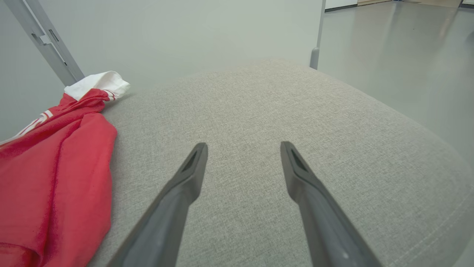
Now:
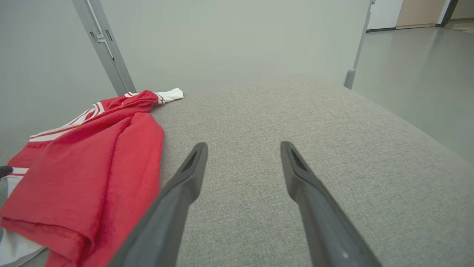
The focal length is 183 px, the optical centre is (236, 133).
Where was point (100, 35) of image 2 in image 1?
[44, 35]
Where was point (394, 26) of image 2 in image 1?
[356, 3]
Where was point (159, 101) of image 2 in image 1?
[110, 98]
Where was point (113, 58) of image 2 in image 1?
[65, 63]
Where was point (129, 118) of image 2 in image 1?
[78, 121]
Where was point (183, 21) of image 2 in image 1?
[134, 12]
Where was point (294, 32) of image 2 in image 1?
[254, 14]
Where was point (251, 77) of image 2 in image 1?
[217, 65]
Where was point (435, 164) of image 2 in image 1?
[384, 128]
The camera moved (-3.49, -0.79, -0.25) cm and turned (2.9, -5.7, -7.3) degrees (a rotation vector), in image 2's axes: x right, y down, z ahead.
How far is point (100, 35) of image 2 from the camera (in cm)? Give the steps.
Match in image 1: (44, 35)
Lens distortion: too large to triangulate
Depth ≈ 59.1 cm
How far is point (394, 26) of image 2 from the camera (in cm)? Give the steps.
Match in image 1: (356, 3)
Lens distortion: too large to triangulate
Depth ≈ 307.9 cm
